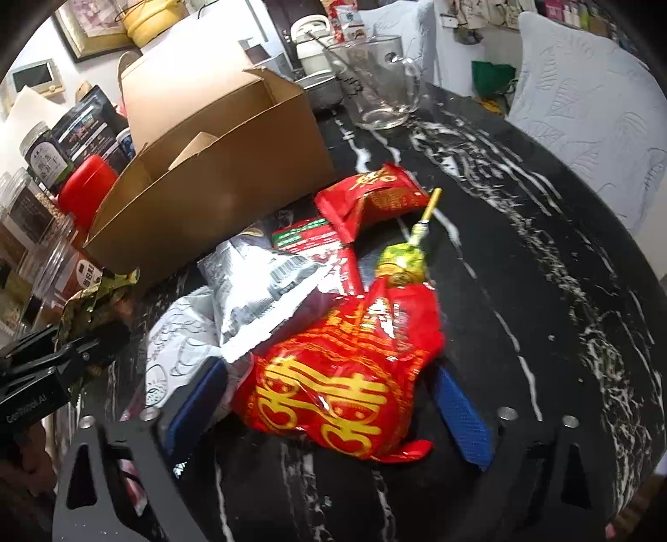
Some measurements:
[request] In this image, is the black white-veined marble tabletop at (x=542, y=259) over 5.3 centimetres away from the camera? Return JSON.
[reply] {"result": true}
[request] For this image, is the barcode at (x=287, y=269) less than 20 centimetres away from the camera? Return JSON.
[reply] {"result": true}
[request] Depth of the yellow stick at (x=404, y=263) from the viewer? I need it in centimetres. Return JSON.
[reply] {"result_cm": 12.4}
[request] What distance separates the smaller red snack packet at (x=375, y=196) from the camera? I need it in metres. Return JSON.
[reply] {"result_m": 0.153}
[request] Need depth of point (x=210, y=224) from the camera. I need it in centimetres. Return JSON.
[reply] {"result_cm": 19.9}
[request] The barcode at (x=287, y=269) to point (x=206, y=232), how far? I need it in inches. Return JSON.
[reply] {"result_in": 4.7}
